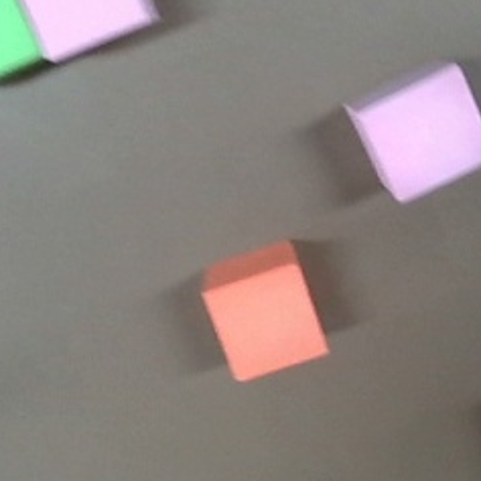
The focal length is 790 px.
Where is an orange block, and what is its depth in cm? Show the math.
Position in the image: (266, 311)
Edges: (215, 327), (311, 295)
Span in the image = √((311 - 215)² + (327 - 295)²) = 101 px
Real span ≈ 6.2 cm
Distance = focal length × real span / span in the image = 790 × 6.2 / 101 = 48.5 cm
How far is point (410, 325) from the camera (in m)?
0.55
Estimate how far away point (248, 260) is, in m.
0.52
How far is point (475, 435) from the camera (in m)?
0.57
